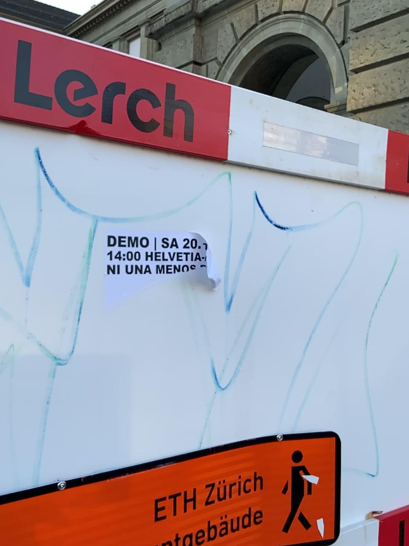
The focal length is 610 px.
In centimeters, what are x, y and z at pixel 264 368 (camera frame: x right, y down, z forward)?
(13, 20, 130)

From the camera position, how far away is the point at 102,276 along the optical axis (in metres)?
1.06

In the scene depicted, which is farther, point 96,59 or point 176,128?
point 176,128

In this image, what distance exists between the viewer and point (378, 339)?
154cm

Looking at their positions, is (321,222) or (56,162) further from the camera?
(321,222)

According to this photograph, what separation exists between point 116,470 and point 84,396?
148mm

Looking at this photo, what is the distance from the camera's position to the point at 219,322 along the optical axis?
1218mm

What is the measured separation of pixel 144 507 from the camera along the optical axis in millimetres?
1104

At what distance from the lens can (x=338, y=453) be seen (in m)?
1.41

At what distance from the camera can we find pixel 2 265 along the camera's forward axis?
95cm

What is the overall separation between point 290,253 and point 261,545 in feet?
2.01

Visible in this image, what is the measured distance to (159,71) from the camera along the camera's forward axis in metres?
1.08

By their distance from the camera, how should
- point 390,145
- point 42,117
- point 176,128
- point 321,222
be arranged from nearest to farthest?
point 42,117, point 176,128, point 321,222, point 390,145

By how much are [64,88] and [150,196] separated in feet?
0.80

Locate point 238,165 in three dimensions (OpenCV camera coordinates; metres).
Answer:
(0.07, -0.22, 1.23)

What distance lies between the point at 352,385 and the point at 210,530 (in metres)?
0.50

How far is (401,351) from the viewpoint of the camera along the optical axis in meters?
1.60

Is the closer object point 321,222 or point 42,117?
point 42,117

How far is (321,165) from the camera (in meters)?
1.35

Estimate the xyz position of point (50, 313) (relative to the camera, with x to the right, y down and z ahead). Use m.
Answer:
(-0.25, 0.07, 1.01)

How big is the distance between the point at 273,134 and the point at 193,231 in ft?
0.93

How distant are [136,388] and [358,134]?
784mm

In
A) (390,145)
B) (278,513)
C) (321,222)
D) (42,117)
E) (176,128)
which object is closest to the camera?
(42,117)
